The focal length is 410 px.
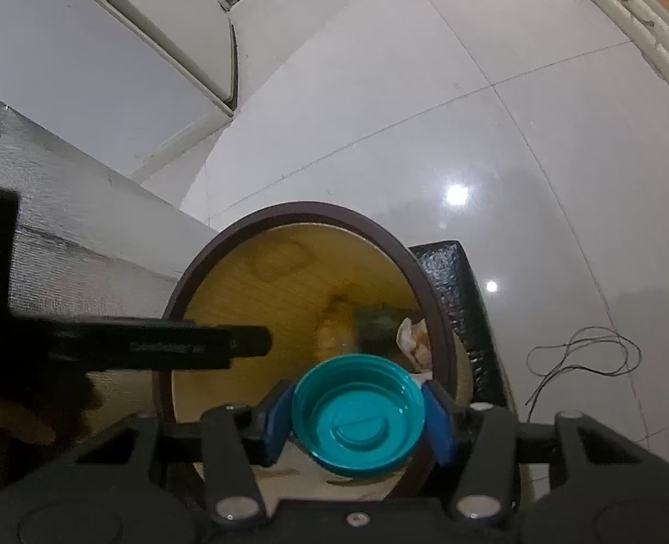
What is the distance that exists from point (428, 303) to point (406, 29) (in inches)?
40.82

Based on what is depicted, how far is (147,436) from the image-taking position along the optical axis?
7.7 cm

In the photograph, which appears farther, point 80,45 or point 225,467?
point 80,45

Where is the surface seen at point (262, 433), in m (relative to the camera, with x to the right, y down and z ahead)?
(-0.018, 0.040, 0.097)

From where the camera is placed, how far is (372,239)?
0.877 ft

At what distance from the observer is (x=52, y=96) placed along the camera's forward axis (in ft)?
2.861

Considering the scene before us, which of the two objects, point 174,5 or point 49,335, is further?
point 174,5

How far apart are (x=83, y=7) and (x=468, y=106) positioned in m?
0.950

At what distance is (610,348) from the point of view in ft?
1.960

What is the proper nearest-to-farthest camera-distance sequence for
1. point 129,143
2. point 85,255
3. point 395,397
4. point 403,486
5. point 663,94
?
1. point 395,397
2. point 403,486
3. point 85,255
4. point 663,94
5. point 129,143

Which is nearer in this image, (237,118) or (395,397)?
(395,397)

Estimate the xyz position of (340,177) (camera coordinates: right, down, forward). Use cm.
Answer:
(1.2, -21.8, 94.1)

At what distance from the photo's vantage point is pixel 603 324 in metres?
0.615

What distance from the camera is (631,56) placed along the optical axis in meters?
0.695

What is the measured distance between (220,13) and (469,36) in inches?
36.96

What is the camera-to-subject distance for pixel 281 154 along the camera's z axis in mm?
1047

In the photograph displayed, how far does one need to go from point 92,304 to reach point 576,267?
2.491 feet

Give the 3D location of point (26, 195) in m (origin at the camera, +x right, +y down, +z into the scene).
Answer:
(-0.337, -0.086, 0.350)

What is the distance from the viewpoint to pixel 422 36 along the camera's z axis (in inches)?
37.91

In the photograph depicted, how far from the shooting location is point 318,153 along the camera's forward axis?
993 millimetres

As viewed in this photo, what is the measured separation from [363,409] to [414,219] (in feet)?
2.397

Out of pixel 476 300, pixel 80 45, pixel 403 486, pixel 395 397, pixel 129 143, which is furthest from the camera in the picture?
pixel 129 143

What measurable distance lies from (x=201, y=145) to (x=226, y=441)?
128.1 centimetres
